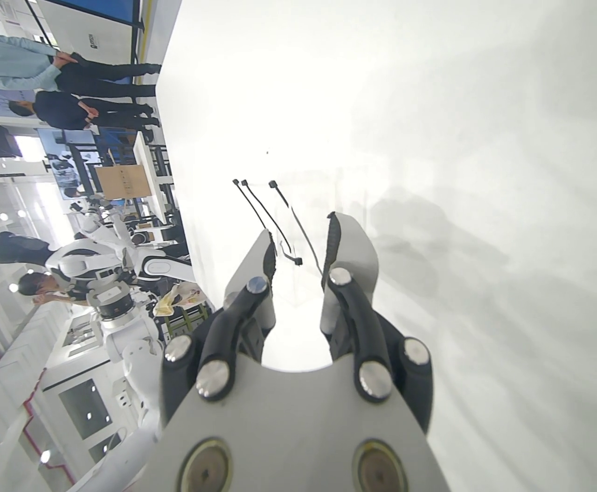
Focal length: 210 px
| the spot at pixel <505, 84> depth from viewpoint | 0.078 m |
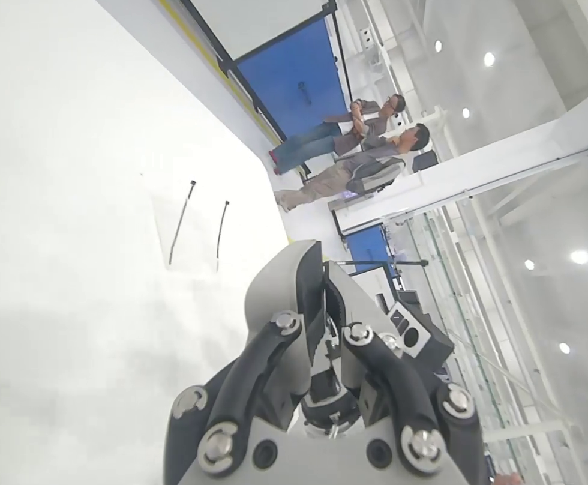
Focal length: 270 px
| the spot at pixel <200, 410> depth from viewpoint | 0.070 m |
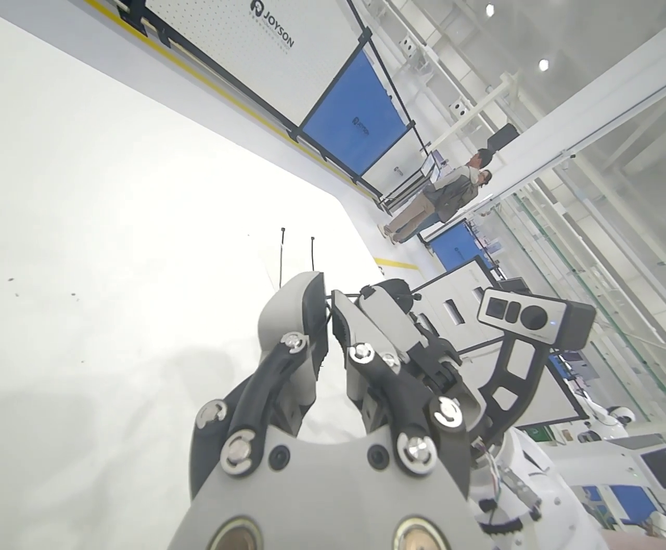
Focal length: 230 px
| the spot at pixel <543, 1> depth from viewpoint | 2.487 m |
